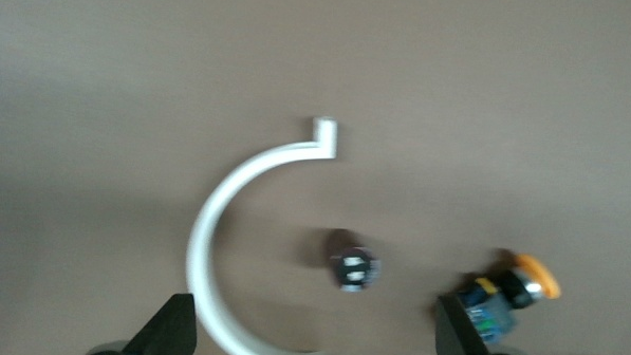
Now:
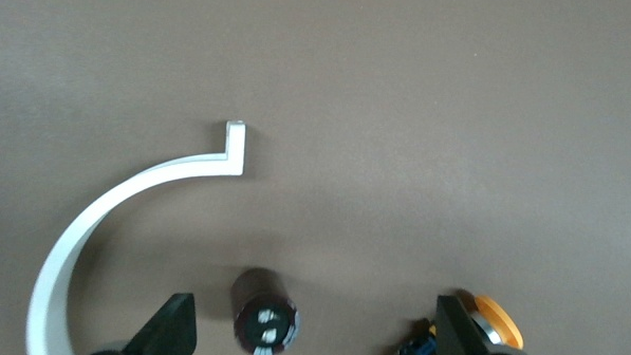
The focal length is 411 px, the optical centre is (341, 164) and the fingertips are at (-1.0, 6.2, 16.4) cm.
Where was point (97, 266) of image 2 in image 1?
[230, 226]
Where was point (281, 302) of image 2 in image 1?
[361, 253]
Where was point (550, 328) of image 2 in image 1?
[587, 283]
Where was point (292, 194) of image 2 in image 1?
[368, 172]
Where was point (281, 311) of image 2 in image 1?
[362, 259]
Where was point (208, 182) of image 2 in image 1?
[306, 163]
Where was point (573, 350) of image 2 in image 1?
[609, 303]
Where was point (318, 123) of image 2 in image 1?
[386, 115]
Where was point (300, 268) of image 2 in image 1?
[375, 230]
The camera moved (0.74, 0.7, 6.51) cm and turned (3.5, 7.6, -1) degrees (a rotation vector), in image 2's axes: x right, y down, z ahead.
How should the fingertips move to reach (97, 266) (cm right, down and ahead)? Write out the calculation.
Same point in image 1: (230, 226)
Lens distortion: small
Corrected for the turn = (230, 226) rotated by (-3.5, -7.6, 1) degrees = (166, 253)
Parallax in x = 166 − 97 = 69 px
Pixels from centre = 166 − 341 = -175 px
Depth = (focal length × move right − pixels from centre × move ahead) / parallax = (411 × 0.74 − (-175) × 6.51) / 69 = (304.14 − (-1139.25)) / 69 = 1443.39 / 69 = 20.9 cm
Right of the camera = (x − centre x) × depth / focal length = (97 − 341) × 20.9 / 411 = -12.4 cm
Down from the camera = (y − centre y) × depth / focal length = (266 − 164) × 20.9 / 411 = 5.2 cm
From the fingertips = (right, down, depth) − fingertips = (-12.4, 5.2, 20.9) − (-1.0, 6.2, 16.4) = (-11.4, -1.0, 4.5) cm
Between the fingers? no
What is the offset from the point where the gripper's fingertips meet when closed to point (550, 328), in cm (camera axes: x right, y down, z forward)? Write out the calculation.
Same point in image 1: (587, 283)
Lens distortion: small
Corrected for the turn = (587, 283) rotated by (-3.5, -7.6, 1) degrees = (520, 305)
Parallax in x = 520 − 550 = -30 px
Pixels from centre = 520 − 341 = 179 px
Depth = (focal length × move right − pixels from centre × move ahead) / parallax = (411 × 0.74 − 179 × 6.51) / (-30) = (304.14 − 1165.29) / (-30) = -861.15 / (-30) = 28.7 cm
Right of the camera ≈ 14.7 cm
Down from the camera ≈ 11.6 cm
From the fingertips = (right, down, depth) − fingertips = (14.7, 11.6, 28.7) − (-1.0, 6.2, 16.4) = (15.7, 5.4, 12.3) cm
Between the fingers? no
